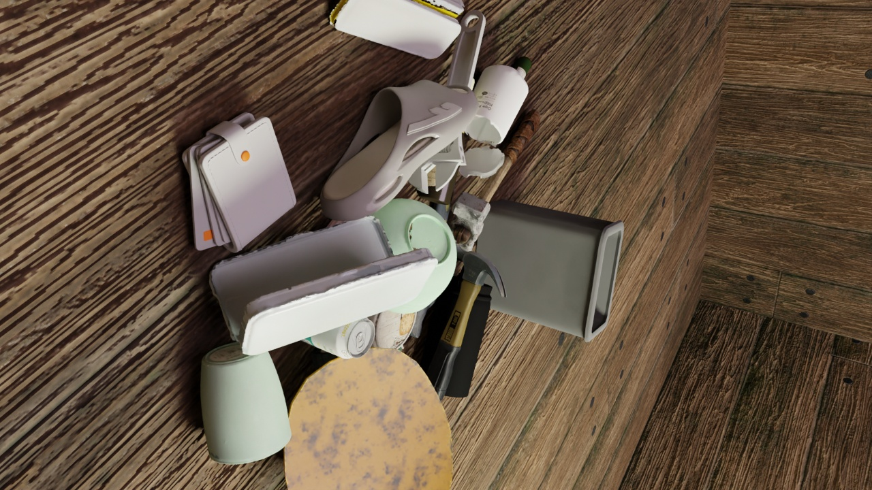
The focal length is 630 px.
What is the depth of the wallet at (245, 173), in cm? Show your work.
Opposite edges: (238, 115), (238, 251)
Real size across the line of sight ≈ 13.0 cm
Size in the image = 251 − 115 = 136 px
Distance = focal length × real size ÷ size in the image = 630 × 13.0 ÷ 136 = 60.2 cm
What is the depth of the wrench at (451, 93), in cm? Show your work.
Opposite edges: (476, 10), (414, 135)
Real size across the line of sight ≈ 19.1 cm
Size in the image = √((476 − 414)² + (135 − 10)²) = 140 px
Distance = focal length × real size ÷ size in the image = 630 × 19.1 ÷ 140 = 86.0 cm
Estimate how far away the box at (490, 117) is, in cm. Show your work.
Opposite edges: (522, 56), (479, 177)
Real size across the line of sight ≈ 19.2 cm
Size in the image = √((522 − 479)² + (177 − 56)²) = 128 px
Distance = focal length × real size ÷ size in the image = 630 × 19.2 ÷ 128 = 94.5 cm
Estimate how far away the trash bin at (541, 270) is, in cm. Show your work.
Opposite edges: (476, 249), (616, 275)
Real size across the line of sight ≈ 24.1 cm
Size in the image = √((616 − 476)² + (275 − 249)²) = 142 px
Distance = focal length × real size ÷ size in the image = 630 × 24.1 ÷ 142 = 106.9 cm
